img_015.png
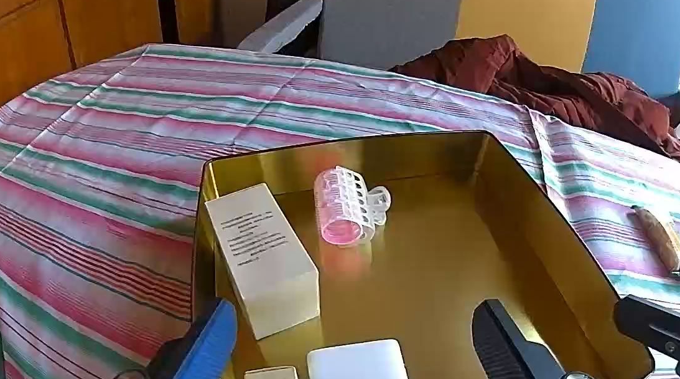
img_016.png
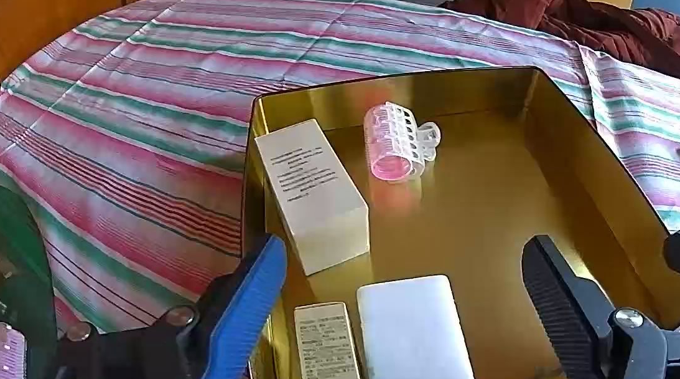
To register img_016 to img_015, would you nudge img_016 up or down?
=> down
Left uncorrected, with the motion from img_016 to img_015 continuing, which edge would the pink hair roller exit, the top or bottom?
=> bottom
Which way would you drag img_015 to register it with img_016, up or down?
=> up
